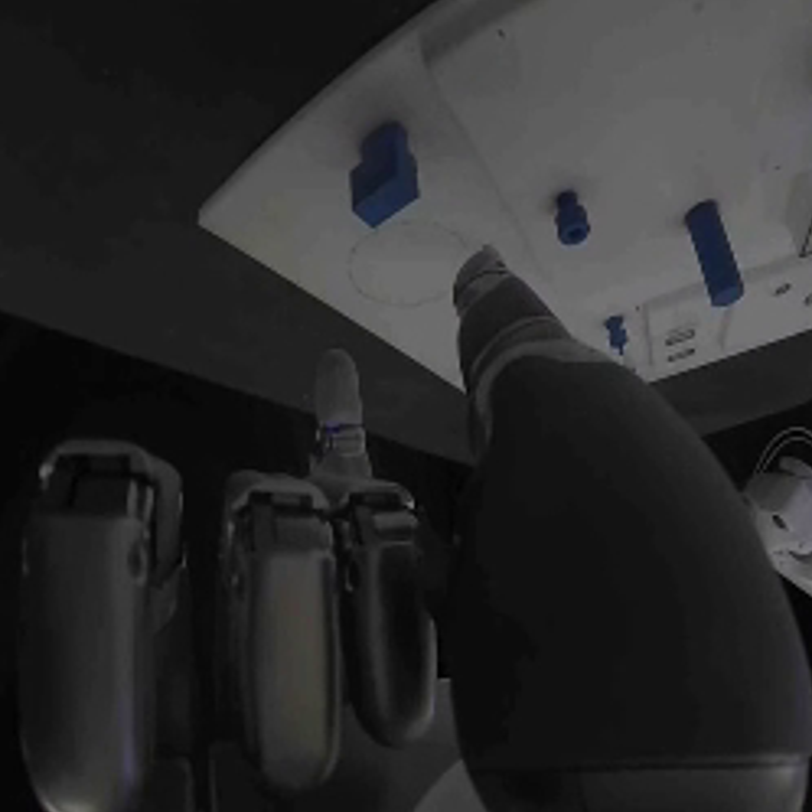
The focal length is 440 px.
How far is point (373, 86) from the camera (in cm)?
13.0
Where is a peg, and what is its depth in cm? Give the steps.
Pixel: (379, 177)
Edges: (376, 123), (387, 217)
Apparent size = √((387 - 376)² + (217 - 123)²) = 95 px
Actual size ≈ 3.1 cm
Distance = focal length · actual size / apparent size = 440 · 3.1 / 95 = 14.4 cm
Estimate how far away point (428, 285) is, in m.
0.237
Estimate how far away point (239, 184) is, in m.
0.158
